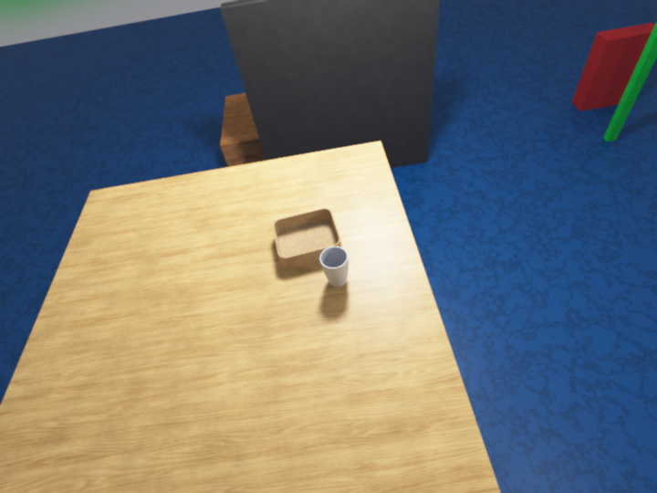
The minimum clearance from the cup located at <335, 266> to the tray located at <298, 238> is 0.033m.
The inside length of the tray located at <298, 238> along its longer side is 0.127m.
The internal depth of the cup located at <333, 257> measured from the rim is 0.069m.
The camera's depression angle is 49°.
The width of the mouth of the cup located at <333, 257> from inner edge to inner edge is 0.049m.
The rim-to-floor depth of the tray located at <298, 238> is 0.033m.
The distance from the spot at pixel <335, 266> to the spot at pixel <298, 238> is 0.127m.
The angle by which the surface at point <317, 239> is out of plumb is 90°.
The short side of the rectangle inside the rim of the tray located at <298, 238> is 0.111m.
